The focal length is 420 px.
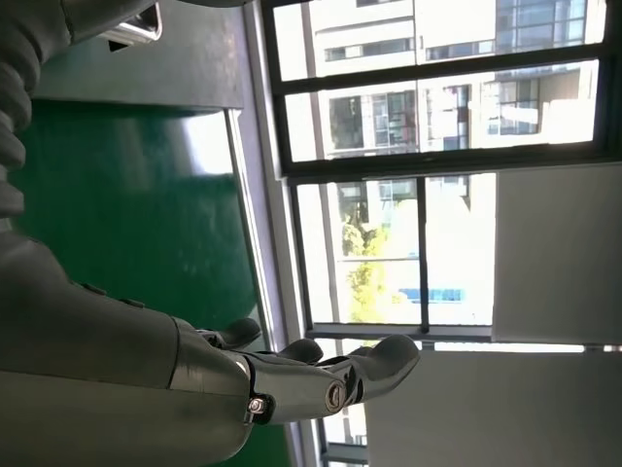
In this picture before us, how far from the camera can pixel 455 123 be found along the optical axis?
1309mm

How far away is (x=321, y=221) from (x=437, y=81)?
0.585 metres

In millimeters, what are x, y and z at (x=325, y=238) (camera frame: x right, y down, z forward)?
(50, 19, 1493)

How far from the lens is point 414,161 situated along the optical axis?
1333mm

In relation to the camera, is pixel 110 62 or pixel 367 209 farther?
pixel 367 209

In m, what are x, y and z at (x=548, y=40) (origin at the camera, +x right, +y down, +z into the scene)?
(0.683, -0.555, 1.209)

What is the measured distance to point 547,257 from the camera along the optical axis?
119.3 centimetres

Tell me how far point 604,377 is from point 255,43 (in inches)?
55.13

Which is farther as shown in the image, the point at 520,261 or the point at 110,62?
the point at 520,261

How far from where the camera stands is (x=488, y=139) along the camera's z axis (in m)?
1.298

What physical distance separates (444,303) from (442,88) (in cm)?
70.2

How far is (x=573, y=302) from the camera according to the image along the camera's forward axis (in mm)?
1192

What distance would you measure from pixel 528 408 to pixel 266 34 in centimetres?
139.7

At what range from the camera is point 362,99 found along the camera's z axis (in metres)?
1.353

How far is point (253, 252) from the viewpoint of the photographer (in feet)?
2.258

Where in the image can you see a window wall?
[438, 146]

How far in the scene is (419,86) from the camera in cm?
130.9
